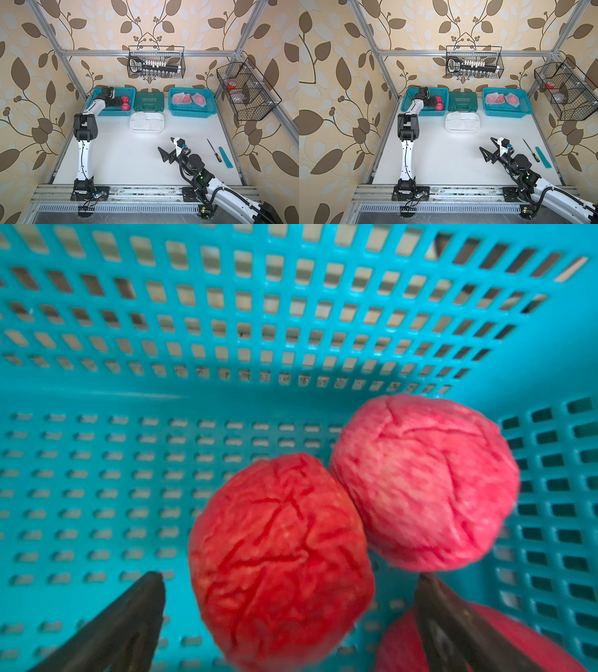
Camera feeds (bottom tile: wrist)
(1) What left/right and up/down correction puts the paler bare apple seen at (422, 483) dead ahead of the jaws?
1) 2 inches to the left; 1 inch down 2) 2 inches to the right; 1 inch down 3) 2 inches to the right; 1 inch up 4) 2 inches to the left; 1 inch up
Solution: 3
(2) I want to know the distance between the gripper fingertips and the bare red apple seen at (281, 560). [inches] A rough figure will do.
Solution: 1 inch
